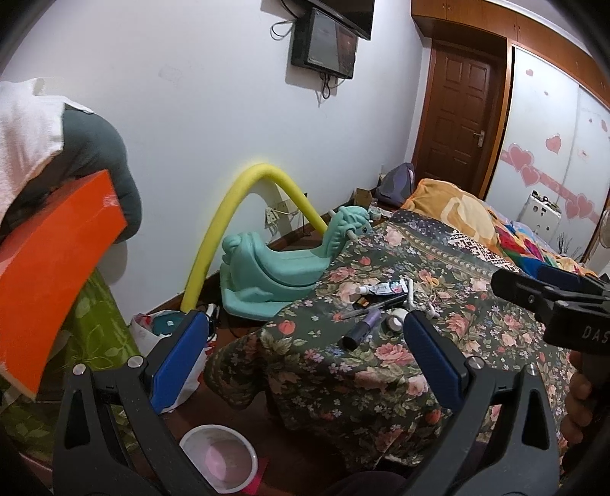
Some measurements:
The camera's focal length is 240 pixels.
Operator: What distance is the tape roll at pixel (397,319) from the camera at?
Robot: That's 346 millimeters.
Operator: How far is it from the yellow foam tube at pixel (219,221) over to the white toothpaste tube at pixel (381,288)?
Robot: Roughly 665 millimeters.
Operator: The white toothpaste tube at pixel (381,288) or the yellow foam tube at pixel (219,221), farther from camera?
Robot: The yellow foam tube.
